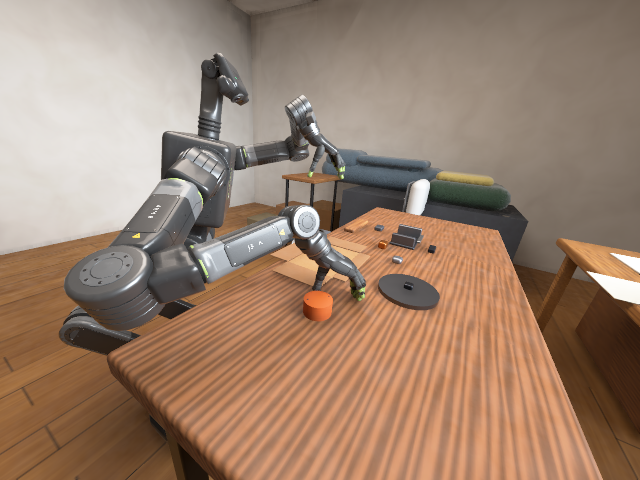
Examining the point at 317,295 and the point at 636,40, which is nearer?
the point at 317,295

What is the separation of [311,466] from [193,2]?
176.26 inches

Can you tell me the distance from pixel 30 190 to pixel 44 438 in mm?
2396

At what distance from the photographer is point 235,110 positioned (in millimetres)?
3870

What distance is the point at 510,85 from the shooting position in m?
2.47

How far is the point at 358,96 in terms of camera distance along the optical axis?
10.611 feet

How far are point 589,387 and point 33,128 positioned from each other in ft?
14.84

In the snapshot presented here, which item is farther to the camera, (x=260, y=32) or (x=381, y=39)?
(x=260, y=32)

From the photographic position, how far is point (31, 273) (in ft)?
6.37

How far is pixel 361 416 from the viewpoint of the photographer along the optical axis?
13.63 inches

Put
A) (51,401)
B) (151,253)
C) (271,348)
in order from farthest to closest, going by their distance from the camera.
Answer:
1. (51,401)
2. (271,348)
3. (151,253)

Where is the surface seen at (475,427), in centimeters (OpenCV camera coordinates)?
(22.2, 26.8, 34.4)

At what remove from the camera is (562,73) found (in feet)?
7.45

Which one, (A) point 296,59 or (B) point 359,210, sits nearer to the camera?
(B) point 359,210

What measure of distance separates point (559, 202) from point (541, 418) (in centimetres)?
314.7

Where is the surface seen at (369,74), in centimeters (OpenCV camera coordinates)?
(63.6, -212.7, 309.4)

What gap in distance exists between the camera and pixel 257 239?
419mm

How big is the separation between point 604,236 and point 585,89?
143.5cm

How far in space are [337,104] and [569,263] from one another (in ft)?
10.28

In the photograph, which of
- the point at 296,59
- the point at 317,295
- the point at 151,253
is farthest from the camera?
the point at 296,59

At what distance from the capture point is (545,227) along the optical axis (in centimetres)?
264.4

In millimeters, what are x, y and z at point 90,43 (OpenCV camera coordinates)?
(-2212, -1894, 2320)

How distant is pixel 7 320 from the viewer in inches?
57.77
